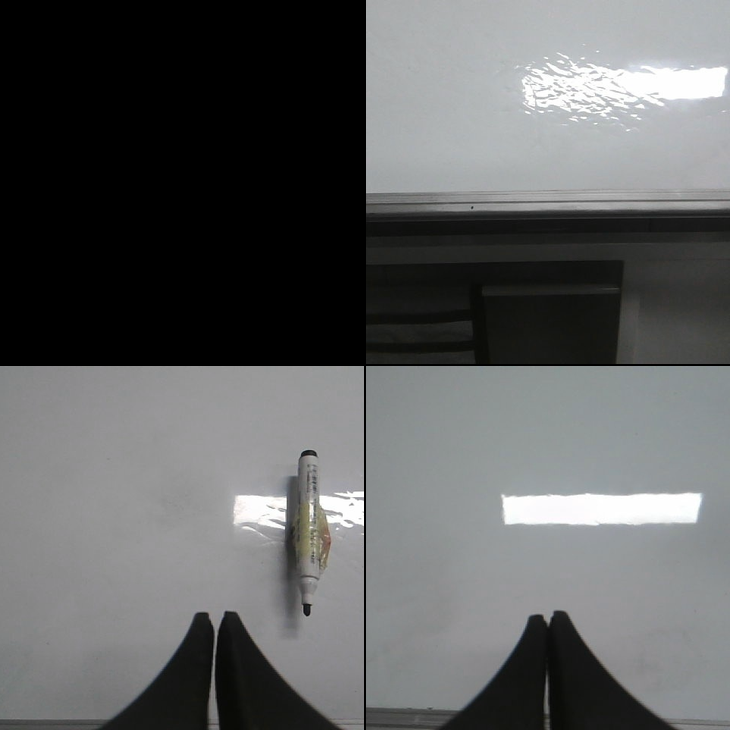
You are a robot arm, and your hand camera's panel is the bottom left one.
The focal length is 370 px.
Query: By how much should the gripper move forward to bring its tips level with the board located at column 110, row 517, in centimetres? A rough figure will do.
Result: Around 18 centimetres to go.
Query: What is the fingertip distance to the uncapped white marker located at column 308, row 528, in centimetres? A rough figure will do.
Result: 16 centimetres in a straight line.
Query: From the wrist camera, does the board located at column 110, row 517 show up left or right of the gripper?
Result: Left for the board located at column 110, row 517.
